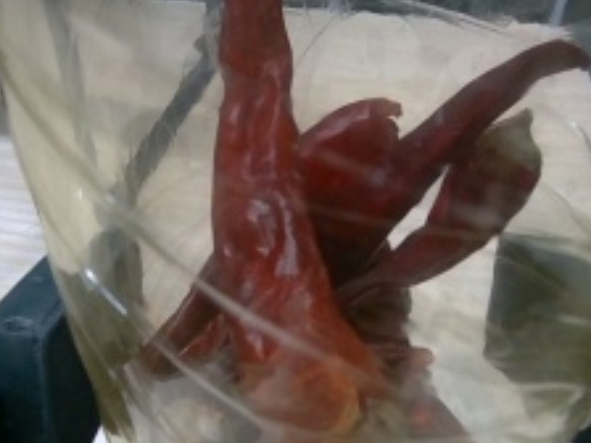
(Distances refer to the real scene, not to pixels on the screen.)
Please estimate how far the point at x=38, y=246 lies from the point at x=11, y=423.

About 6.6 inches

Please estimate how far the point at x=75, y=386 lies from the point at x=14, y=254.

About 6.4 inches

Please estimate how far the point at x=40, y=341 lies from the point at x=43, y=246.

About 6.7 inches

